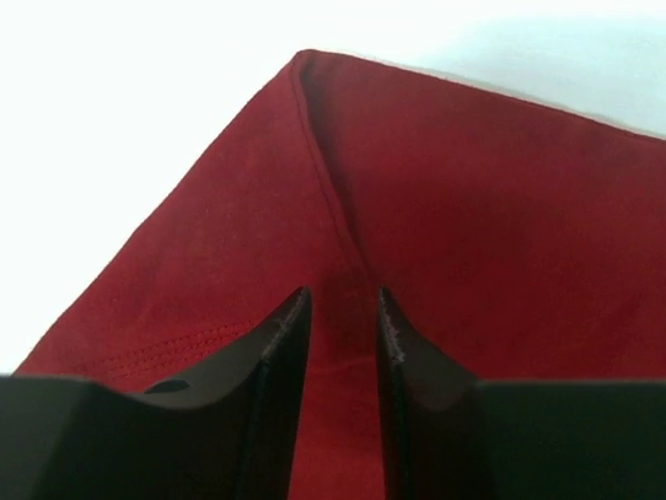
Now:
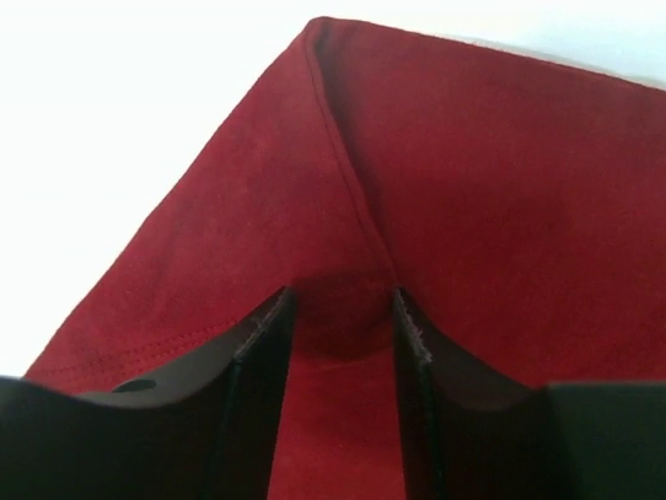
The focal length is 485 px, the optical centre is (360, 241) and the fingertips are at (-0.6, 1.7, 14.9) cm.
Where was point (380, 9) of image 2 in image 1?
[362, 43]
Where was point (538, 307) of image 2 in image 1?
[505, 319]
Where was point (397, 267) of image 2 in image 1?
[372, 277]
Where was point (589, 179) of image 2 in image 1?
[548, 203]
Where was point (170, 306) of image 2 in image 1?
[156, 314]
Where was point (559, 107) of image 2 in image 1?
[522, 137]
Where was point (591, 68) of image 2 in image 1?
[550, 104]
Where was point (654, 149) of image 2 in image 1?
[606, 176]
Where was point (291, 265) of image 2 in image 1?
[273, 275]
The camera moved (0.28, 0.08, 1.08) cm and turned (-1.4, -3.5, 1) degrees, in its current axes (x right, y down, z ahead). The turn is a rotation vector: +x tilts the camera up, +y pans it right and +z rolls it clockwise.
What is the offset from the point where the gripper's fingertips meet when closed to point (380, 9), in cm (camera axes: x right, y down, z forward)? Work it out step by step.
In image 1: (362, 43)
Lens distortion: small
Without the rotation = (362, 43) rotated by (1.4, 3.5, -1) degrees = (388, 28)
Shift in y = 28 - 9 = 19 px
Pixels from centre = 28 - 241 = -213 px
Depth = (focal length × move down - pixels from centre × move ahead) / shift = (485 × 0.08 - (-213) × 1.08) / 19 = (38.8 - (-230.04)) / 19 = 268.84 / 19 = 14.1 cm
Right of the camera = (x - centre x) × depth / focal length = (380 - 360) × 14.1 / 485 = 0.6 cm
Down from the camera = (y - centre y) × depth / focal length = (9 - 241) × 14.1 / 485 = -6.7 cm
Offset = (right, down, depth) - fingertips = (0.6, -6.7, 14.1) - (-0.6, 1.7, 14.9) = (1.2, -8.4, -0.8) cm
Is that point where the fingertips would close? no
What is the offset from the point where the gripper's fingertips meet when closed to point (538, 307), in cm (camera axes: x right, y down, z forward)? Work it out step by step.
In image 1: (505, 319)
Lens distortion: small
Without the rotation = (505, 319) rotated by (1.4, 3.5, -1) degrees = (539, 306)
Shift in x = 539 - 538 = 1 px, too small to triangulate
Estimated depth ≈ 14.7 cm
Right of the camera = (x - centre x) × depth / focal length = (538 - 360) × 14.7 / 485 = 5.4 cm
Down from the camera = (y - centre y) × depth / focal length = (307 - 241) × 14.7 / 485 = 2.0 cm
Offset = (right, down, depth) - fingertips = (5.4, 2.0, 14.7) - (-0.6, 1.7, 14.9) = (6.0, 0.3, -0.2) cm
Is that point where the fingertips would close? no
